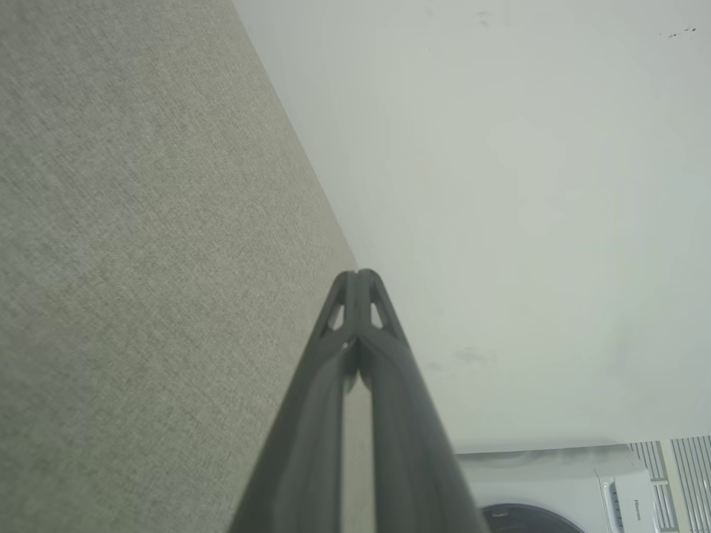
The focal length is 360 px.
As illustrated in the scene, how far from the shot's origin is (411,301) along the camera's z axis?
32.34 inches

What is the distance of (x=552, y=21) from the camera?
46.5 cm

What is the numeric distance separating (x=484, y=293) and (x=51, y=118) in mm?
765

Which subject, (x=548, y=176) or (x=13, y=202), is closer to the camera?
(x=13, y=202)

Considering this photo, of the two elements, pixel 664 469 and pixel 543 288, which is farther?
pixel 664 469

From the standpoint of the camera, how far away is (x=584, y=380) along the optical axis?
940 millimetres

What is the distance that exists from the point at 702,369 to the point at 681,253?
1.326 feet

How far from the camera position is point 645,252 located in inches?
26.77

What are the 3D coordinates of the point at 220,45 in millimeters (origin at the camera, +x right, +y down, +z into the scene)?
(-110, -181, 291)

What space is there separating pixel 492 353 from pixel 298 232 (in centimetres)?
73.7

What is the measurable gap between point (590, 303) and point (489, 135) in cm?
47.1

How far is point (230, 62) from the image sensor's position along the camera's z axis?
30.1 centimetres

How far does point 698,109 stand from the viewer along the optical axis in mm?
512

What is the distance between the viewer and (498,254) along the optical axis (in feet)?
2.35

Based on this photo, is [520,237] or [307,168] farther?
[520,237]

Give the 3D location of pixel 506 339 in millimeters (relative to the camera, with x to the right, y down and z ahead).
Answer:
(367, 178, 869)

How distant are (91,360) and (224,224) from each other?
0.11 meters

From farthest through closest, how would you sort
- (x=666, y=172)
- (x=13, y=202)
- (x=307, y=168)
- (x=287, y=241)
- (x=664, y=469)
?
(x=664, y=469) → (x=666, y=172) → (x=307, y=168) → (x=287, y=241) → (x=13, y=202)

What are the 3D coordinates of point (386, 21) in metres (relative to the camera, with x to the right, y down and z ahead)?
(0.044, -0.345, 0.490)

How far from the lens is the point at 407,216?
2.244 feet

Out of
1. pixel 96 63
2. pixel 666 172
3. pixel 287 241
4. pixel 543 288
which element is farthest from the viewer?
pixel 543 288

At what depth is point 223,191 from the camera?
0.25m

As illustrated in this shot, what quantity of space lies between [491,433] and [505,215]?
0.80m
